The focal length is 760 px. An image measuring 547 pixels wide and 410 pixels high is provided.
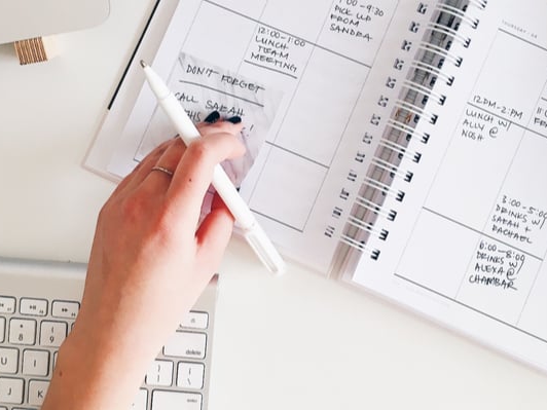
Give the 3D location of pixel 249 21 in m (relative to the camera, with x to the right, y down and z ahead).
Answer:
(-0.02, -0.16, 0.65)

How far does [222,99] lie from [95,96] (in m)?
0.11

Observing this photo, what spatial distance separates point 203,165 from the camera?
55 centimetres

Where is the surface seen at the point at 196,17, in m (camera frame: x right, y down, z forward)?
(-0.07, -0.16, 0.65)

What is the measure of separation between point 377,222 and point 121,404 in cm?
25

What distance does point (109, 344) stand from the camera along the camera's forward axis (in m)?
0.55

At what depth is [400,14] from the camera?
0.65m

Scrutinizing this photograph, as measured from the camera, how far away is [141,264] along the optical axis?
554 millimetres

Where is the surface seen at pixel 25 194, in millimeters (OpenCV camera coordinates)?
(-211, -9, 639)

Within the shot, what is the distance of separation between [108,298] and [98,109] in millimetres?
183

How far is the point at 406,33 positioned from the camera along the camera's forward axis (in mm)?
643

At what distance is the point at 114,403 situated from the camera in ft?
1.81

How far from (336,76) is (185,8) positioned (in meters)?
0.14

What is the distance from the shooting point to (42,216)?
2.09ft

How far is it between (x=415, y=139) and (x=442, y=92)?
0.15 feet

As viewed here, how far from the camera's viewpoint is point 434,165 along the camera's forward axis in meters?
0.63

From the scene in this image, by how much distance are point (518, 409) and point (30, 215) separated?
44 cm

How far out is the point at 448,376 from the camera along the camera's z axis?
2.07ft
